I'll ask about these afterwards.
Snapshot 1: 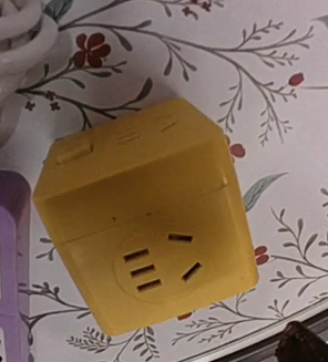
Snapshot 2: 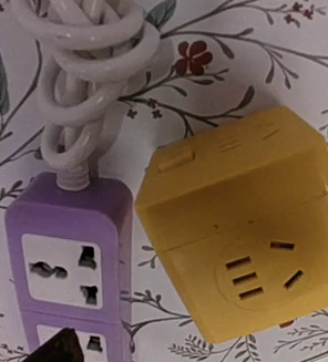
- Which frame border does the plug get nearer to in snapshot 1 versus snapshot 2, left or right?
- Left.
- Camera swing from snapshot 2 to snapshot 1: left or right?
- Right.
